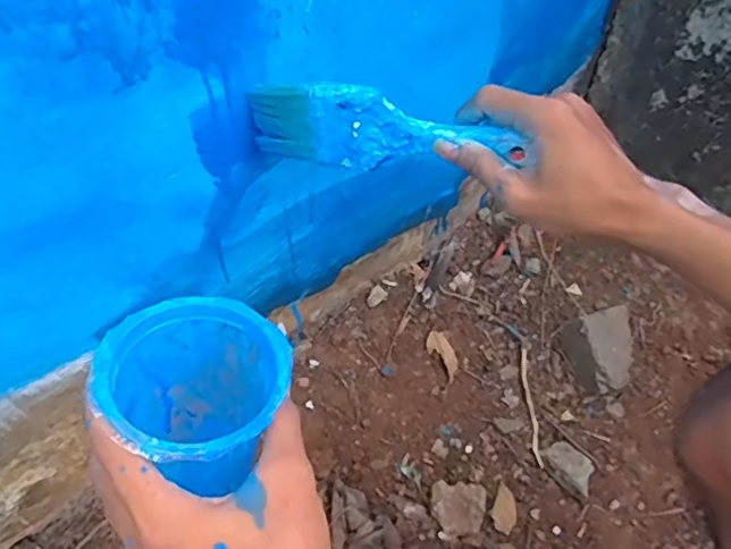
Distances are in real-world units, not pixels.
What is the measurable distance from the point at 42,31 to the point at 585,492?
2.038ft

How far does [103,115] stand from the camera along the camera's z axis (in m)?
0.378

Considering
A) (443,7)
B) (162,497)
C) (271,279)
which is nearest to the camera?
(162,497)

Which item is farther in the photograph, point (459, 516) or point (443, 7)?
point (459, 516)

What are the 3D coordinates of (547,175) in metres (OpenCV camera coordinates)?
(0.109, -0.060, 0.390)

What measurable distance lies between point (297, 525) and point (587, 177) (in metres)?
0.253

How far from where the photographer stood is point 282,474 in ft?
1.005

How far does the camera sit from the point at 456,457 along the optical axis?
67.7 cm

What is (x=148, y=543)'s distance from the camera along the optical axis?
0.907 ft

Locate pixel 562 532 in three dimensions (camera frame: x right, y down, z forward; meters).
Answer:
(0.199, 0.261, 0.657)

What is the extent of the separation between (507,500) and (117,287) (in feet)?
1.430

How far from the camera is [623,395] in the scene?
70.7 cm

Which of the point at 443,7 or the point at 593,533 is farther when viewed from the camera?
the point at 593,533

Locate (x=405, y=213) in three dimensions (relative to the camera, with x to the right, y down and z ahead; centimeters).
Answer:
(4.5, -6.7, 72.1)

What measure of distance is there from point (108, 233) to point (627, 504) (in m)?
0.568

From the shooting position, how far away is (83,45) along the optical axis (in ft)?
1.124

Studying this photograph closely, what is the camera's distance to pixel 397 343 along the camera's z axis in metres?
0.733

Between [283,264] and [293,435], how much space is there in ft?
1.032

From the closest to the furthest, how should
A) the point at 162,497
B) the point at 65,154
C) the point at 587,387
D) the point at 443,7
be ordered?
the point at 162,497
the point at 65,154
the point at 443,7
the point at 587,387

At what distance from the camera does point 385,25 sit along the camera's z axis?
0.493m

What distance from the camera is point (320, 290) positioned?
69.4 centimetres

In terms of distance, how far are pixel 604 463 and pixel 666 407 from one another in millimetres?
94
